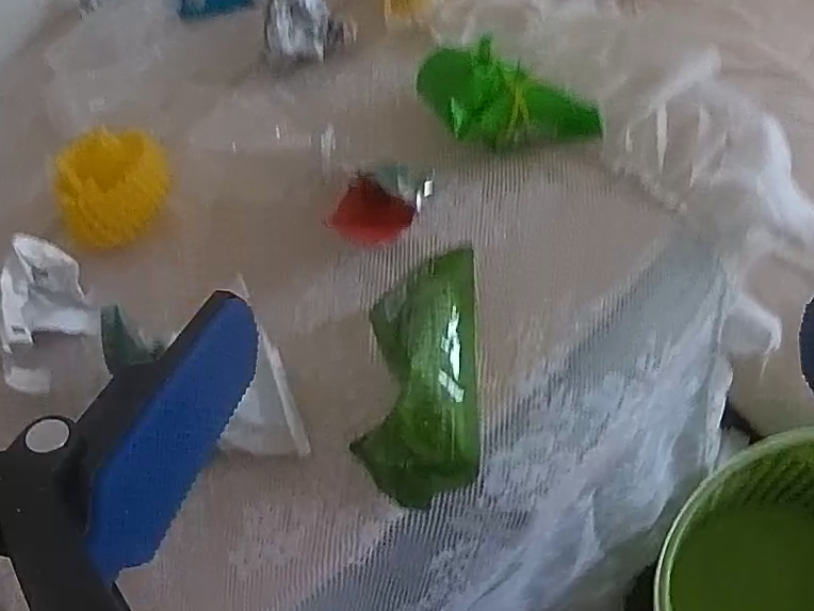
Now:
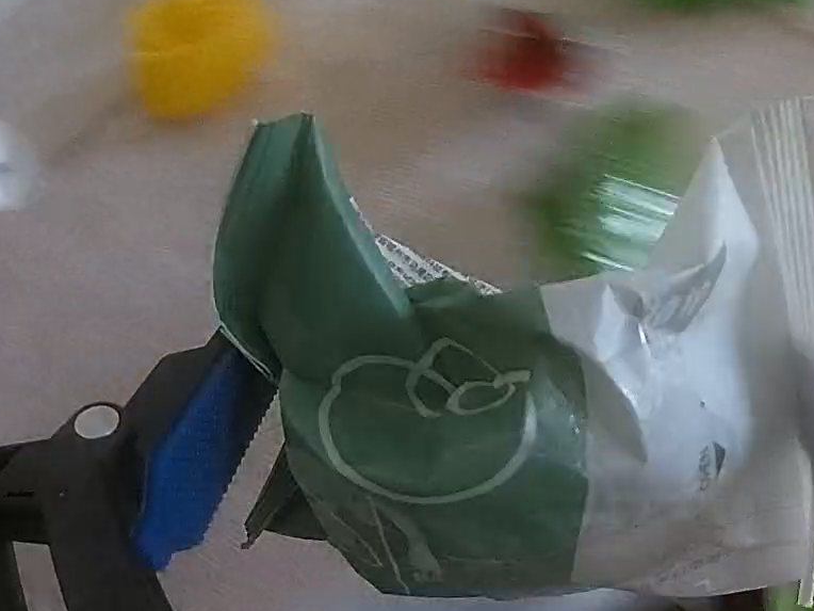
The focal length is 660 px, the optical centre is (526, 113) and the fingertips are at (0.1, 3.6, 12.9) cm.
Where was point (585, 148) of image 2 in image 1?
[408, 288]
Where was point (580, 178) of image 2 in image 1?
[404, 313]
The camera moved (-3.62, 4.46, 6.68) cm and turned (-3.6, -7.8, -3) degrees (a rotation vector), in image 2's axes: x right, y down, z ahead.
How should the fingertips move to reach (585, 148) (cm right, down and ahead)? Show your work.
Match in image 1: (408, 288)
Lens distortion: small
With the camera's turn undone = (408, 288) rotated by (3.6, 7.8, 3) degrees = (492, 238)
Parallax in x = 492 − 585 = -93 px
Pixels from centre = 492 − 526 = -34 px
Depth = (focal length × move right − pixels from centre × move ahead) / parallax = (660 × (-3.62) − (-34) × 6.68) / (-93) = (-2389.2 − (-227.12)) / (-93) = -2162.08 / (-93) = 23.2 cm
Right of the camera = (x − centre x) × depth / focal length = (585 − 526) × 23.2 / 660 = 2.1 cm
Down from the camera = (y − centre y) × depth / focal length = (148 − 113) × 23.2 / 660 = 1.2 cm
Offset = (right, down, depth) − fingertips = (2.1, 1.2, 23.2) − (0.1, 3.6, 12.9) = (2.0, -2.4, 10.3) cm
Between the fingers? no
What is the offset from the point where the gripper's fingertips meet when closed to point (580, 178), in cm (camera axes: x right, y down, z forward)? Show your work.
Match in image 1: (404, 313)
Lens distortion: too large to triangulate
Depth ≈ 21.5 cm
Right of the camera = (x − centre x) × depth / focal length = (580 − 526) × 21.5 / 660 = 1.8 cm
Down from the camera = (y − centre y) × depth / focal length = (178 − 113) × 21.5 / 660 = 2.1 cm
Offset = (right, down, depth) − fingertips = (1.8, 2.1, 21.5) − (0.1, 3.6, 12.9) = (1.7, -1.5, 8.6) cm
Between the fingers? no
